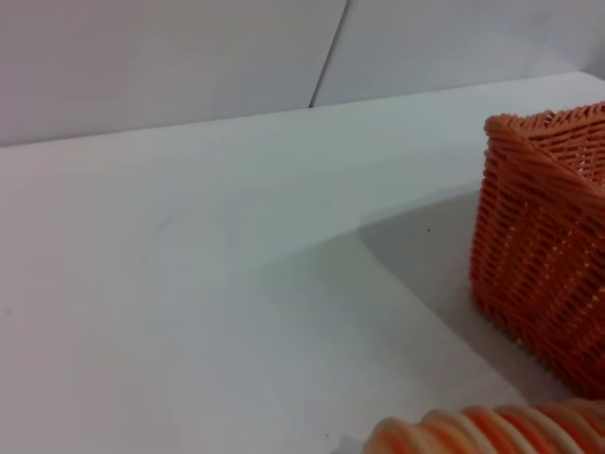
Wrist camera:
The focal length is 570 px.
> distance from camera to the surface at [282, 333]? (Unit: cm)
25.8cm from the camera.
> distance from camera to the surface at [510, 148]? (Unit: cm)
25.3cm from the camera.
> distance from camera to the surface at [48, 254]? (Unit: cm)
25.2cm from the camera.
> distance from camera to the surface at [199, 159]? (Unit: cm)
34.9cm from the camera.
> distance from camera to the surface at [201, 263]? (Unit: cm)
27.7cm from the camera.
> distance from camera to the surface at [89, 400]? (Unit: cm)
20.4cm from the camera.
